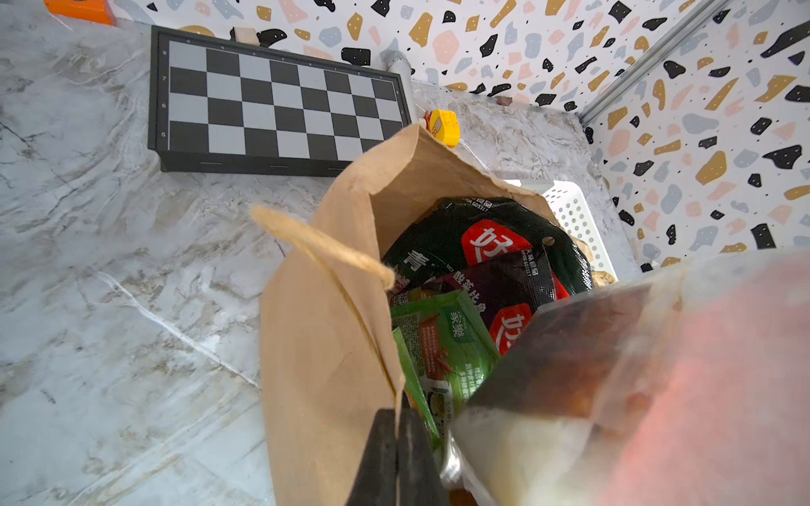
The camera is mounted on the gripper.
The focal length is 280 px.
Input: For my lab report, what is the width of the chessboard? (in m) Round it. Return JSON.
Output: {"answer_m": 0.18}
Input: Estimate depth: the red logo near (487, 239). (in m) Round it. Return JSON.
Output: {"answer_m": 0.23}
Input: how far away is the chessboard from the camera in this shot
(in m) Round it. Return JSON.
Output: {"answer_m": 0.38}
